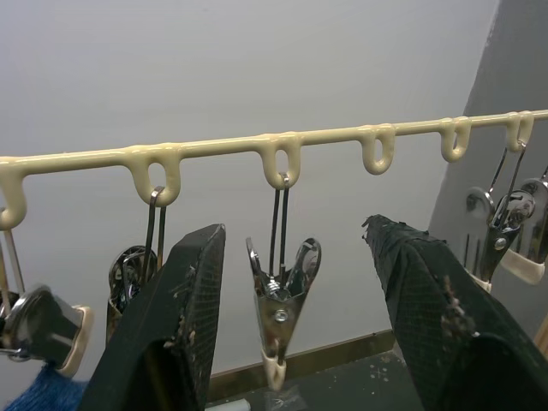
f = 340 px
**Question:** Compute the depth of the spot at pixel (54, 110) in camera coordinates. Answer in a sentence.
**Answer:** The spot at pixel (54, 110) appears at a camera distance of 0.542 m.

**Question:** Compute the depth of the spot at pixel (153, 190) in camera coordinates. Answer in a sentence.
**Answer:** The spot at pixel (153, 190) appears at a camera distance of 0.135 m.

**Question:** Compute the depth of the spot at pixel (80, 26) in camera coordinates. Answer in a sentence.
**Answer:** The spot at pixel (80, 26) appears at a camera distance of 0.519 m.

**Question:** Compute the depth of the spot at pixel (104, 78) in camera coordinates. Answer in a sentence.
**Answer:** The spot at pixel (104, 78) appears at a camera distance of 0.553 m.

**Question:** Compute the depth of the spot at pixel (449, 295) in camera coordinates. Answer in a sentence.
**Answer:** The spot at pixel (449, 295) appears at a camera distance of 0.065 m.

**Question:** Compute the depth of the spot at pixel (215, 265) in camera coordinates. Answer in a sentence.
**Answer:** The spot at pixel (215, 265) appears at a camera distance of 0.086 m.

